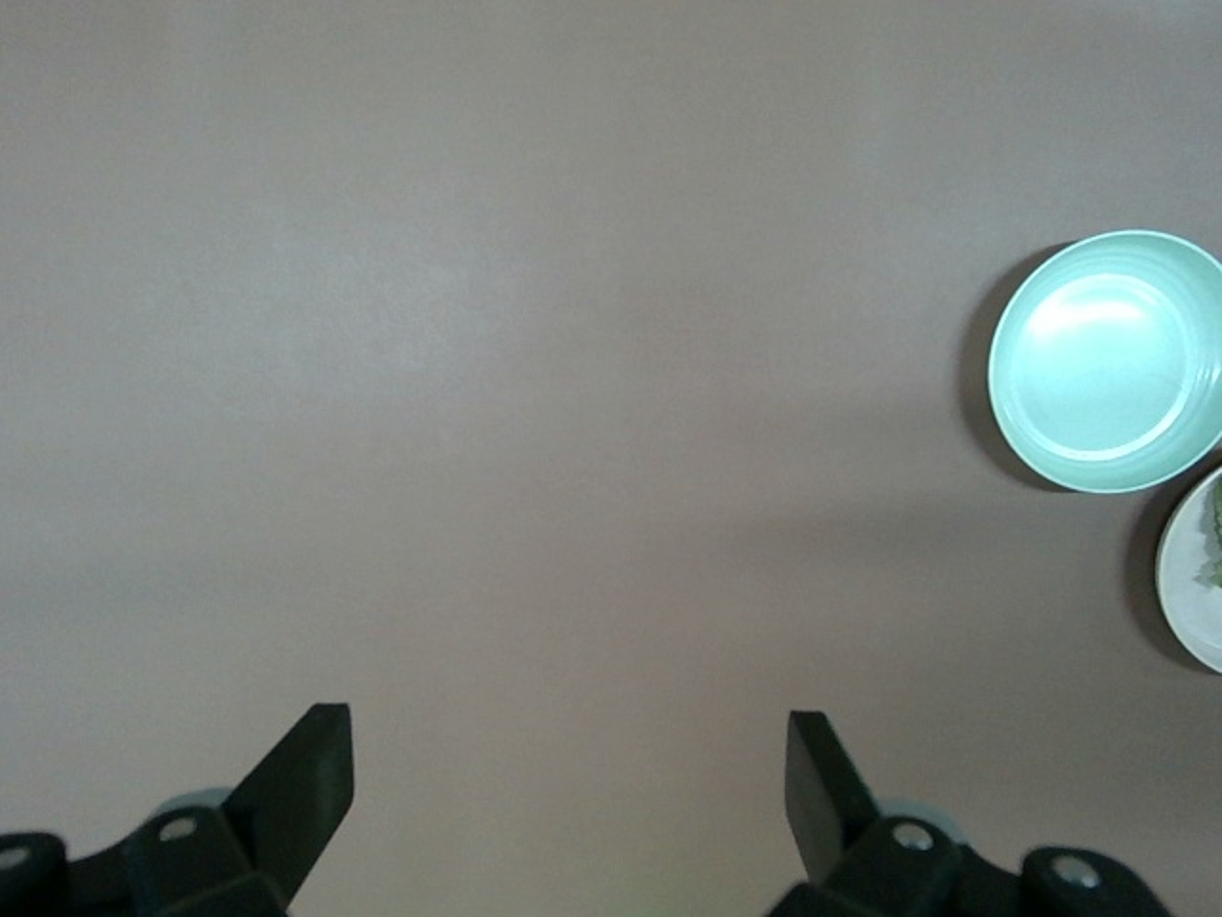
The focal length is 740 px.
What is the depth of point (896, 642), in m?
0.623
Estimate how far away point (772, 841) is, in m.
0.653
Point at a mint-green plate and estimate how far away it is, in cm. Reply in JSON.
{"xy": [1104, 362], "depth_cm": 57.8}
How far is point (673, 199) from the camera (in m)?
0.570
